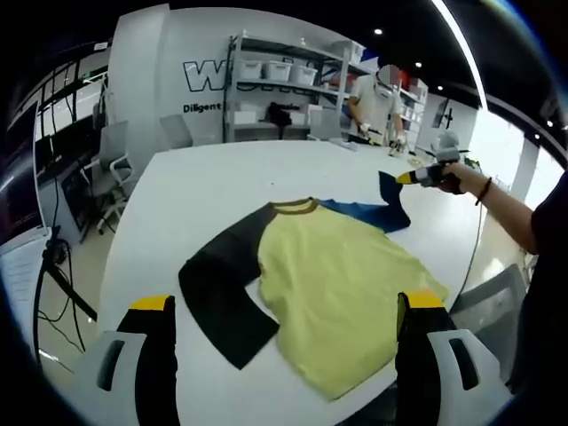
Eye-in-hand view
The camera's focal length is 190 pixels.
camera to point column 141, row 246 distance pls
30.8 cm

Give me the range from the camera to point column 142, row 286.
23.7 cm

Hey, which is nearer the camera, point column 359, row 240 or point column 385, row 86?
Point column 359, row 240

